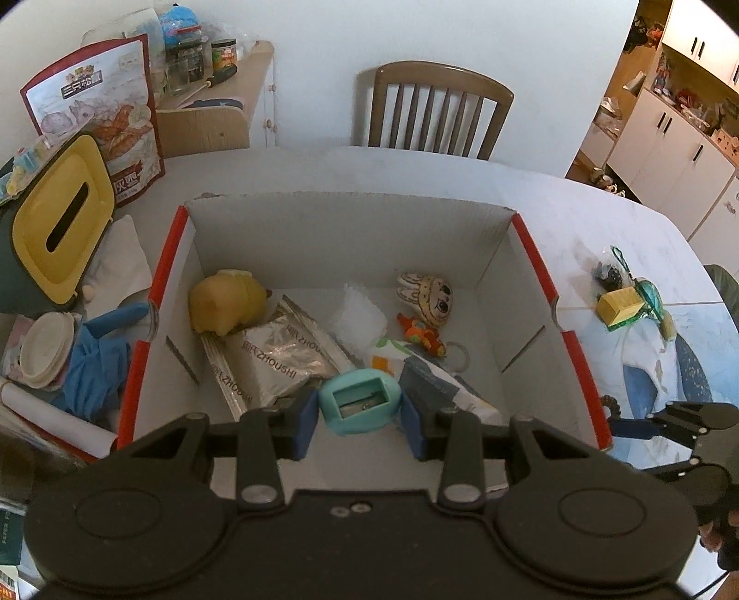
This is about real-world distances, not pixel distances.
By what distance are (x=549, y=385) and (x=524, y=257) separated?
0.327 feet

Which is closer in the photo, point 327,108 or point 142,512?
point 142,512

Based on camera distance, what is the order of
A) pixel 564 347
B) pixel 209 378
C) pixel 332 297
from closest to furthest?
pixel 564 347
pixel 209 378
pixel 332 297

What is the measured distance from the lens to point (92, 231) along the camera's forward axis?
28.9 cm

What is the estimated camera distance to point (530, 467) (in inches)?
2.53

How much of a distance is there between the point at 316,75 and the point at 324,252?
81.4cm

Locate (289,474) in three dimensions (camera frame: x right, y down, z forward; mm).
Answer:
(-55, 119, 228)

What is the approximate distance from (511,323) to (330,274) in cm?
16.2

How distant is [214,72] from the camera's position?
559mm

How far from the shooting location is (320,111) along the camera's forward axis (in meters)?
0.90

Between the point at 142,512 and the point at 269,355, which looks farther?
the point at 269,355

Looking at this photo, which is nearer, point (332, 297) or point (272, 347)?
point (272, 347)

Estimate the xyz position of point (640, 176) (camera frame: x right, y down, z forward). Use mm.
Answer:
(1949, -957, 1706)

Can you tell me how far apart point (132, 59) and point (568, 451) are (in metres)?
0.48

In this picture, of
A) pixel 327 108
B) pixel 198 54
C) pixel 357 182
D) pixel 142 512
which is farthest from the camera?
pixel 327 108

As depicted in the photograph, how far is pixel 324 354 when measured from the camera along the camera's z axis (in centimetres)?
25.6

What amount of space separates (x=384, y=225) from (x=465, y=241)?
71 millimetres

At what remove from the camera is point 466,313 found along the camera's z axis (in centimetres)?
31.4

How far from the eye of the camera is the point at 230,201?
23.4 cm

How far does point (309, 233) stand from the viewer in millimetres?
266

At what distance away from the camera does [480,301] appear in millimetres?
320

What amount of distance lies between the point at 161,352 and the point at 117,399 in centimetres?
11.8

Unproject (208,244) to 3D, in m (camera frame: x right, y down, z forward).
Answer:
(-0.126, -0.054, 0.256)
